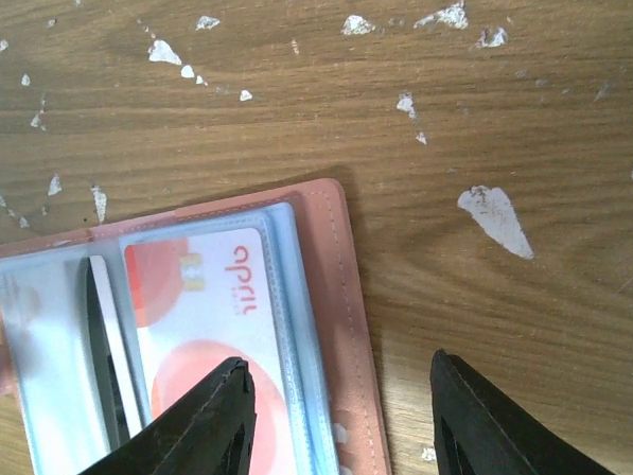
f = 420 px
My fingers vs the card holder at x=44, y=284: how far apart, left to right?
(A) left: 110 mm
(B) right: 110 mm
(A) left: 110 mm
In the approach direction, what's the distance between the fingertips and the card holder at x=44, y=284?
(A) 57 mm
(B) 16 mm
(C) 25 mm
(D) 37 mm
(A) 57 mm
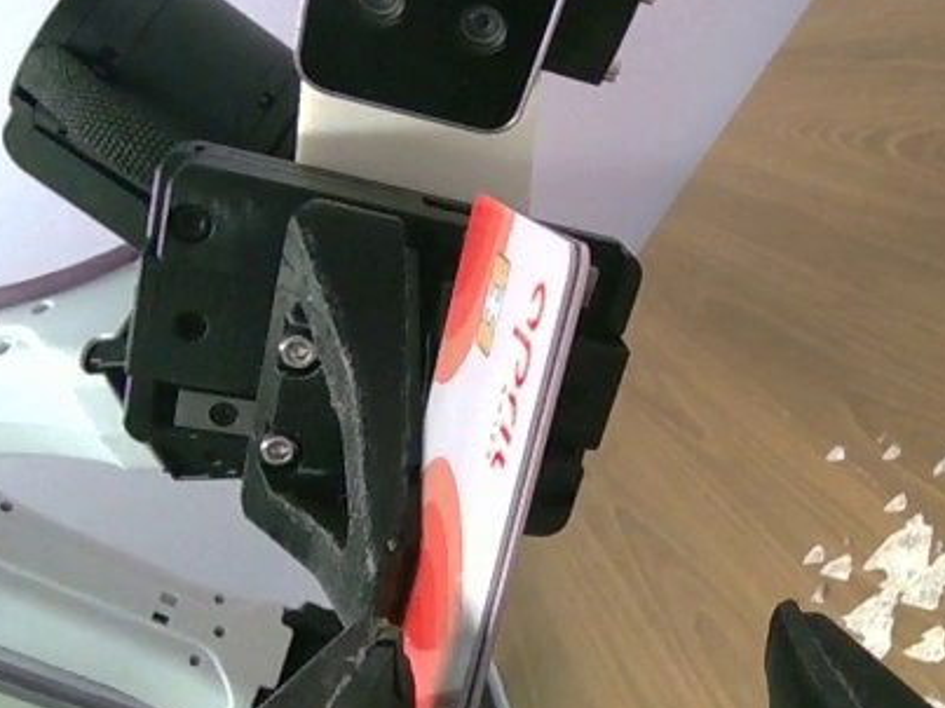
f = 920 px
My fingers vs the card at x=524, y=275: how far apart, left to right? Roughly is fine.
Left: 7 mm
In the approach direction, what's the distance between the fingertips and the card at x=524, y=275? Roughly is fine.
18 mm
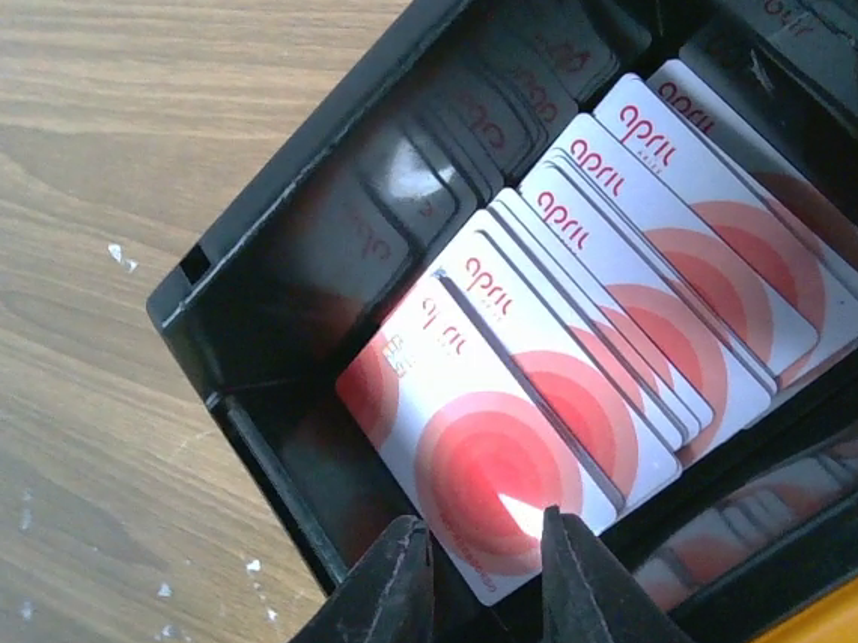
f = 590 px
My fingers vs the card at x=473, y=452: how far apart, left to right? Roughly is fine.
Left: 4 mm
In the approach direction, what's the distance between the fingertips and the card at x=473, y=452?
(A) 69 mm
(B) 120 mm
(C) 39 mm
(A) 69 mm
